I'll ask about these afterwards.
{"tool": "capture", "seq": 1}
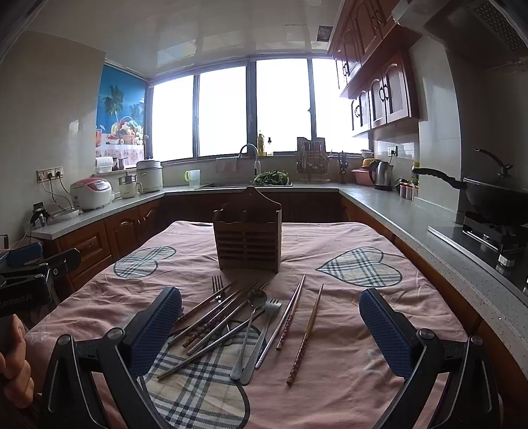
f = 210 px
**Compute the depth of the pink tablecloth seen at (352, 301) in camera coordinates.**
about 30.7 cm

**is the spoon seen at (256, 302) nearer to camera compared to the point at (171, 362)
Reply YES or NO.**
NO

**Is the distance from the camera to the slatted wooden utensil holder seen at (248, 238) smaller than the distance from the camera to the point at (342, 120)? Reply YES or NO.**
YES

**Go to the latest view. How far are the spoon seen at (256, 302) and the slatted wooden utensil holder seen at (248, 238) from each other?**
about 13.1 cm

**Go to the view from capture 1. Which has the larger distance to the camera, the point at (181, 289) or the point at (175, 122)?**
the point at (175, 122)

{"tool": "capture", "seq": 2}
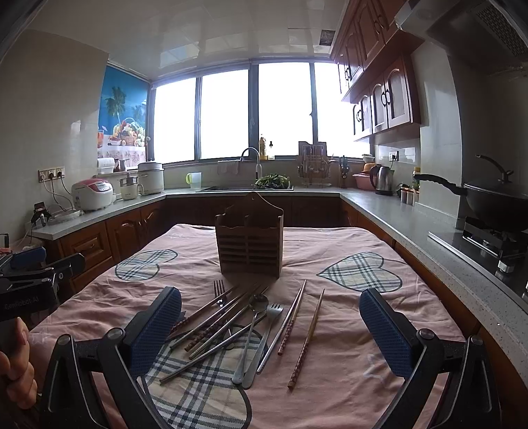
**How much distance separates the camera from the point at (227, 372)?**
about 21.7 cm

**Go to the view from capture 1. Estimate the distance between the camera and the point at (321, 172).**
about 177.7 cm

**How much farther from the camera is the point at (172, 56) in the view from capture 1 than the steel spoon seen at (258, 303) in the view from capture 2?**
140.5 cm

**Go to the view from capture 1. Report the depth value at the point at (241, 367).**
about 21.2 cm

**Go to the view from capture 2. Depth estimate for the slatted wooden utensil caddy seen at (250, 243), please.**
about 46.7 cm

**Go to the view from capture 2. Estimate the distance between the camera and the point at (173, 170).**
about 226.1 cm

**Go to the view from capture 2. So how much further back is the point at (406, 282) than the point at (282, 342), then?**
about 11.3 cm

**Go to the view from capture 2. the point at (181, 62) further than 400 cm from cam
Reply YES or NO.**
NO

